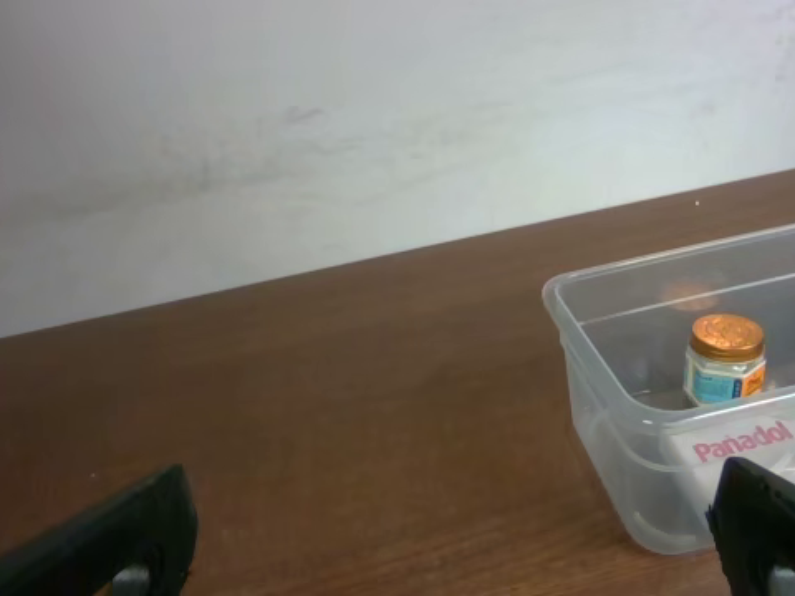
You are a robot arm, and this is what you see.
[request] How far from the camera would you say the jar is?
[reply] Around 30.8 cm.
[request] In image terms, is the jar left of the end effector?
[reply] nope
